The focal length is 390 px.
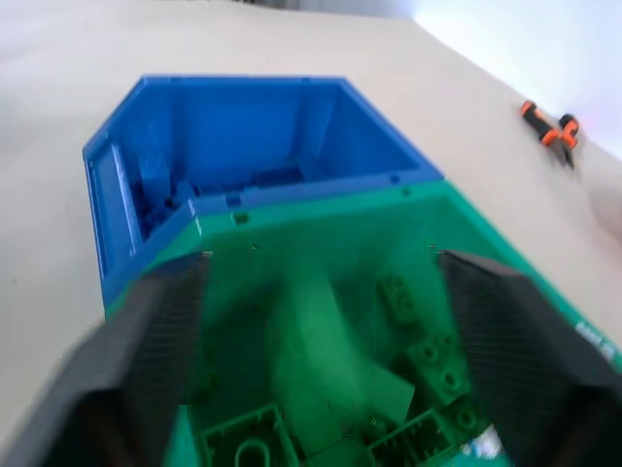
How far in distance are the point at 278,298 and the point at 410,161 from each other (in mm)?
112

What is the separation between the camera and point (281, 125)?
27.2 centimetres

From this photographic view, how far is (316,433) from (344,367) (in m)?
0.028

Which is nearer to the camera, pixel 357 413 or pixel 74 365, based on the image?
pixel 74 365

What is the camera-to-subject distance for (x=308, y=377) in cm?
16.2

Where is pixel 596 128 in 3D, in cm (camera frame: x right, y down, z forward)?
(39.6, -14.1, 51.7)

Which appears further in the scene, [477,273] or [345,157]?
[345,157]

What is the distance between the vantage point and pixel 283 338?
174 mm

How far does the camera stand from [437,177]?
21.4cm

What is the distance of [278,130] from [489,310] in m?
0.224

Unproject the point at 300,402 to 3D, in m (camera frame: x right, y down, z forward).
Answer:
(-0.002, 0.071, 0.161)

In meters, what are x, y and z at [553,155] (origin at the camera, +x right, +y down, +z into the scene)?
(0.302, -0.094, 0.463)

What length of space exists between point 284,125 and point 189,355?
8.53 inches

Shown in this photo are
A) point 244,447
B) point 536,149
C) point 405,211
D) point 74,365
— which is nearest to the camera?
point 74,365

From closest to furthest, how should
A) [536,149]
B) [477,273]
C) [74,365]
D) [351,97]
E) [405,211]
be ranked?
1. [74,365]
2. [477,273]
3. [405,211]
4. [351,97]
5. [536,149]

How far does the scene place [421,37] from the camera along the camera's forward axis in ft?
2.364

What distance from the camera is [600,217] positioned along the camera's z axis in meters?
0.382

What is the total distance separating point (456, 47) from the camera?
0.685 m

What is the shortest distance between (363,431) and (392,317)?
7.8 centimetres

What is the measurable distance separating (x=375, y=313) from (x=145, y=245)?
0.441 feet

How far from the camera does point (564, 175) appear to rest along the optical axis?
43.1cm

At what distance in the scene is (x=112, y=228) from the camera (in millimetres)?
188
